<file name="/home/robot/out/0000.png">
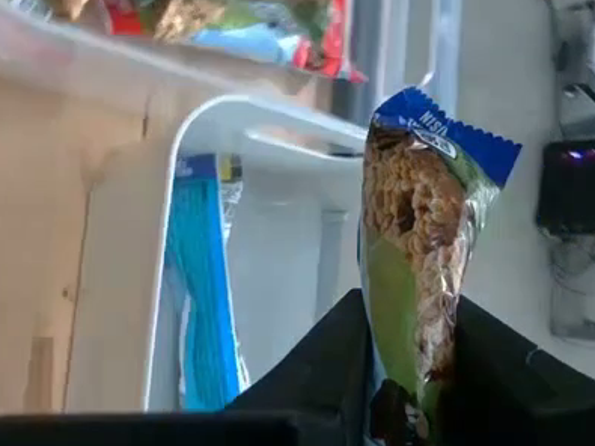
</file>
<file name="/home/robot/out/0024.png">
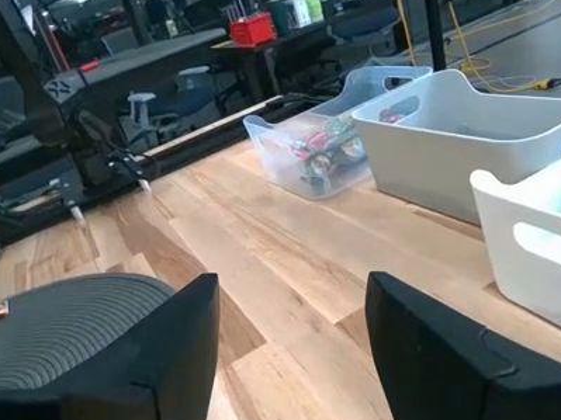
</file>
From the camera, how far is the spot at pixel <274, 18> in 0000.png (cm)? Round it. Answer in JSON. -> {"result_cm": 22}
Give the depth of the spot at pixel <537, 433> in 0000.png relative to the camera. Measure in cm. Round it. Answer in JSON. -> {"result_cm": 5}
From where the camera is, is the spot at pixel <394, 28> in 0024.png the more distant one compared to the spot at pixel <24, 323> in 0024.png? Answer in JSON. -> {"result": true}
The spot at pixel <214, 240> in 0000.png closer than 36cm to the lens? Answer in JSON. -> {"result": true}
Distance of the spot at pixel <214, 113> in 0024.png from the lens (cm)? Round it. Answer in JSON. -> {"result_cm": 352}
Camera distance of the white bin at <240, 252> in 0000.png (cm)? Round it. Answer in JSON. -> {"result_cm": 25}
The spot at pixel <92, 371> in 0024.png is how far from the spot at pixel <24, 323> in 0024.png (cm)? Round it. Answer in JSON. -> {"result_cm": 43}
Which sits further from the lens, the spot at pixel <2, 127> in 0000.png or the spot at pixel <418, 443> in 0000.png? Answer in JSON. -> {"result": "spot at pixel <2, 127> in 0000.png"}
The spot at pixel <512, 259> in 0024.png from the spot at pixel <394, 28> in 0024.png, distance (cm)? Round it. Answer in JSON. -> {"result_cm": 389}
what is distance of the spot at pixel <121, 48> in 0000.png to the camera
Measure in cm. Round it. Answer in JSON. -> {"result_cm": 20}
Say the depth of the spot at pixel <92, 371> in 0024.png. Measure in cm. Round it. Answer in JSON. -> {"result_cm": 6}
